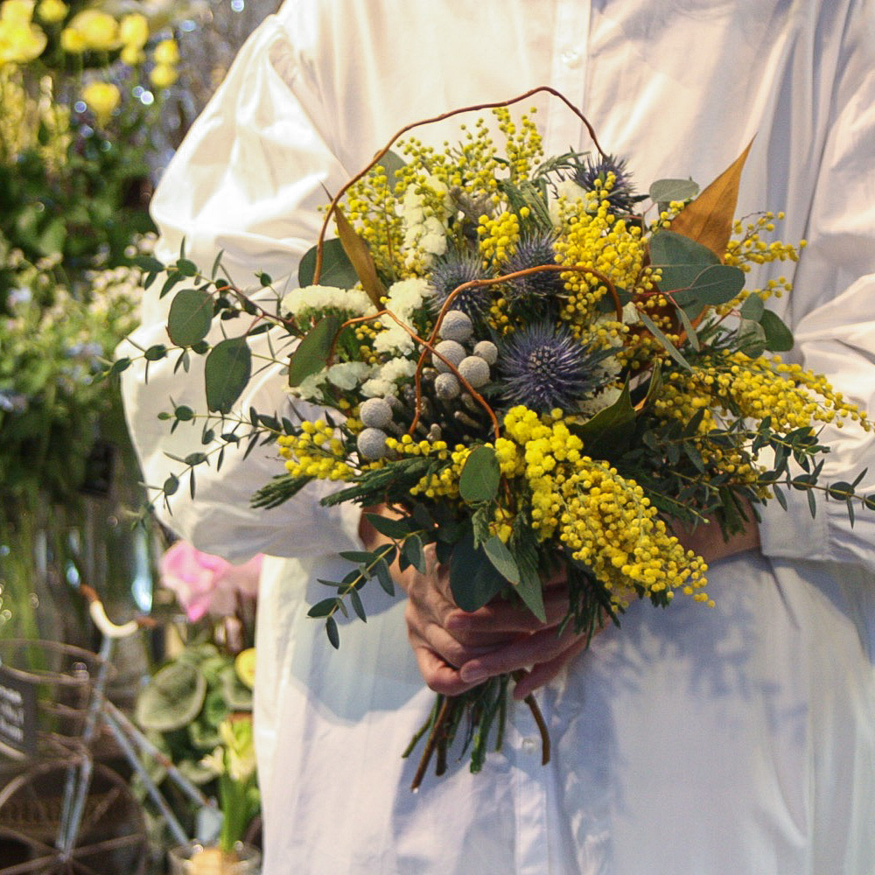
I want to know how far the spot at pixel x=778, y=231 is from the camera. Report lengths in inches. 48.2 in
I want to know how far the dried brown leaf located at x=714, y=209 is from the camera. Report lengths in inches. 40.8 in
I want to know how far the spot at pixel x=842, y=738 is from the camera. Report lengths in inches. 45.1 in
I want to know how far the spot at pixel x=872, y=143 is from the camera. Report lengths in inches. 46.3 in
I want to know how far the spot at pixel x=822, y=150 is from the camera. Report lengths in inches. 47.9 in
